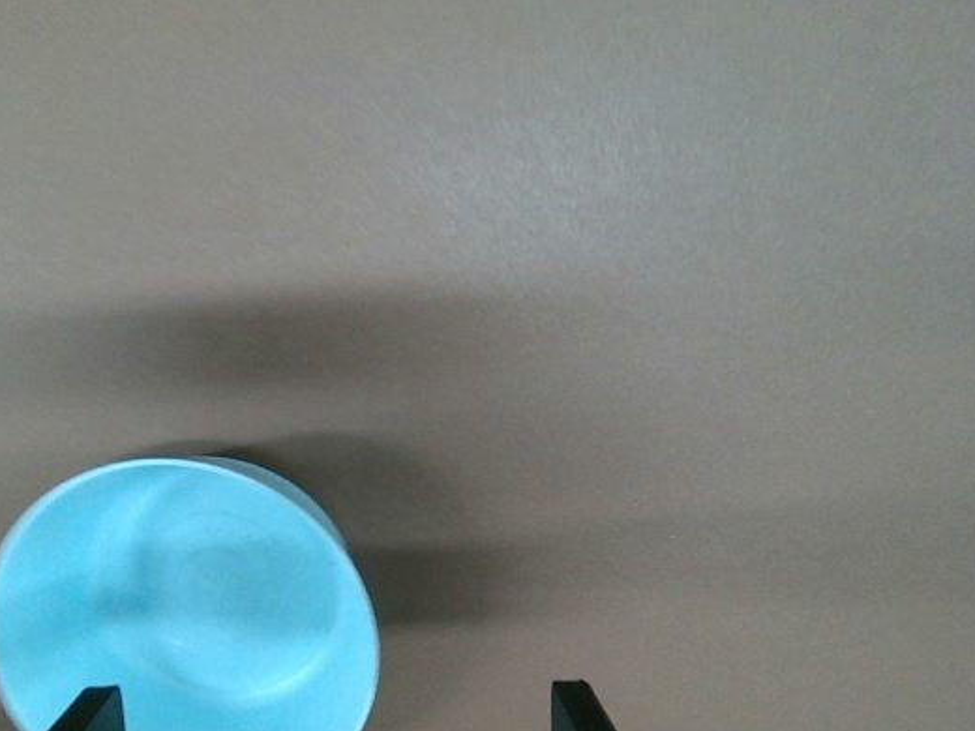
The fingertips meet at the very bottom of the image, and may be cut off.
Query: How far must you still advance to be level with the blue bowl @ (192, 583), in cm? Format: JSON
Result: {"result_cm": 9.9}
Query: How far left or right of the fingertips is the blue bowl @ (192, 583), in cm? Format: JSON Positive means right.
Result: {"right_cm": -5.9}
